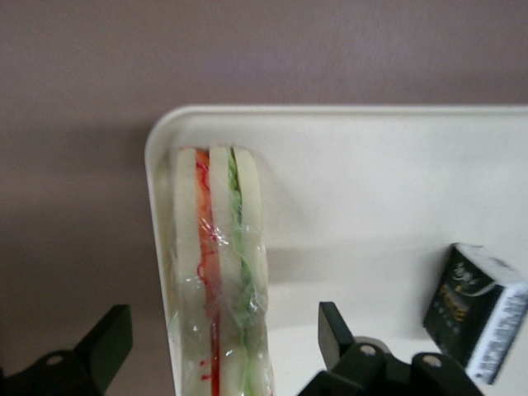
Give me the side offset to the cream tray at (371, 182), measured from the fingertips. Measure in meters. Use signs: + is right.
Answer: 0.08
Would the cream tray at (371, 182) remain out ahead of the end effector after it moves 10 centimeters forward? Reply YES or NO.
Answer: NO
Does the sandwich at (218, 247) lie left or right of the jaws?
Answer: left
